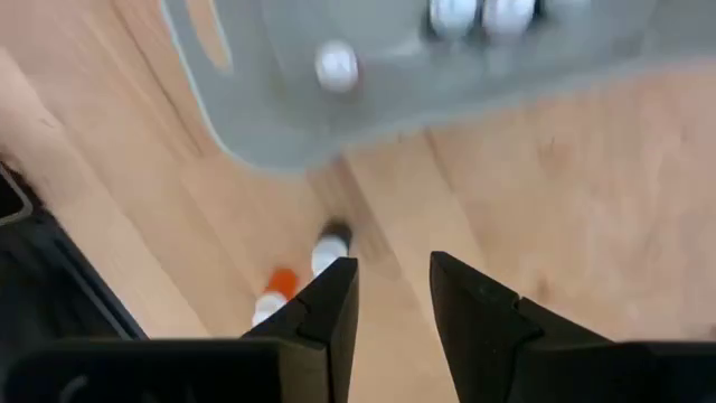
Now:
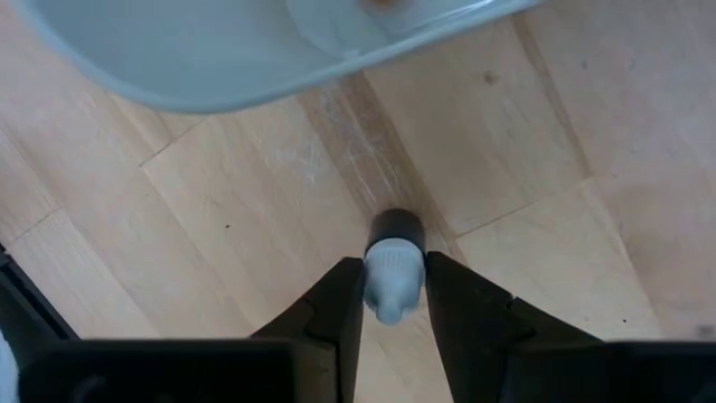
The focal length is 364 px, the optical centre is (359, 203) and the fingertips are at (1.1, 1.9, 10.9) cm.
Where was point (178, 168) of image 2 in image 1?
[203, 173]
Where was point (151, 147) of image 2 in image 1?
[185, 158]
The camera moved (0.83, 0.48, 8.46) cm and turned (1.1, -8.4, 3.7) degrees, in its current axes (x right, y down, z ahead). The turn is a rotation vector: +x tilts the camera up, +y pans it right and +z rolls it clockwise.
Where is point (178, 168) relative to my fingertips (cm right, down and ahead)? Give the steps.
Same point in image 1: (203, 173)
Lens distortion: small
Corrected for the turn = (203, 173) rotated by (-1.1, 8.4, -3.7) degrees = (262, 189)
Disparity in x = 262 - 178 = 84 px
Pixels from centre = 262 - 359 = -97 px
Depth = (focal length · move right - pixels from centre · move ahead) / disparity = (364 · 0.83 - (-97) · 8.46) / 84 = (302.12 - (-820.62)) / 84 = 1122.74 / 84 = 13.4 cm
Right of the camera = (x - centre x) · depth / focal length = (178 - 359) · 13.4 / 364 = -6.7 cm
Down from the camera = (y - centre y) · depth / focal length = (168 - 203) · 13.4 / 364 = -1.3 cm
From the fingertips = (right, down, depth) - fingertips = (-6.7, -1.3, 13.4) - (1.1, 1.9, 10.9) = (-7.8, -3.2, 2.5) cm
Between the fingers? no
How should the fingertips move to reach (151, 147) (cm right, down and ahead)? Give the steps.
Same point in image 1: (185, 158)
Lens distortion: small
Corrected for the turn = (185, 158) rotated by (-1.1, 8.4, -3.7) degrees = (245, 176)
Disparity in x = 245 - 151 = 94 px
Pixels from centre = 245 - 359 = -114 px
Depth = (focal length · move right - pixels from centre · move ahead) / disparity = (364 · 0.83 - (-114) · 8.46) / 94 = (302.12 - (-964.44)) / 94 = 1266.56 / 94 = 13.5 cm
Right of the camera = (x - centre x) · depth / focal length = (151 - 359) · 13.5 / 364 = -7.7 cm
Down from the camera = (y - centre y) · depth / focal length = (147 - 203) · 13.5 / 364 = -2.1 cm
From the fingertips = (right, down, depth) - fingertips = (-7.7, -2.1, 13.5) - (1.1, 1.9, 10.9) = (-8.8, -4.0, 2.6) cm
Between the fingers? no
